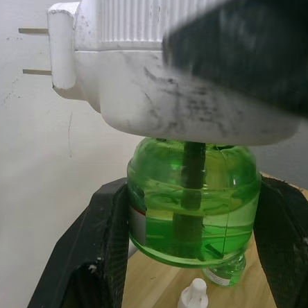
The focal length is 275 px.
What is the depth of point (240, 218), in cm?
7.5
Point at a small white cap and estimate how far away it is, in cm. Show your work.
Position in the image: (193, 302)
Edge pixels: (179, 296), (207, 304)
Size in the image = sqrt((207 - 179)^2 + (304 - 296)^2) = 29 px
True size: about 2.7 cm
Distance from the camera = focal length * true size / size in the image = 275 * 2.7 / 29 = 25.6 cm
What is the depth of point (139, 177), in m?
0.08
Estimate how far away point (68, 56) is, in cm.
7.1
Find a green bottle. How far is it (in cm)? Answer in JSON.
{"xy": [192, 206], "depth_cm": 7.2}
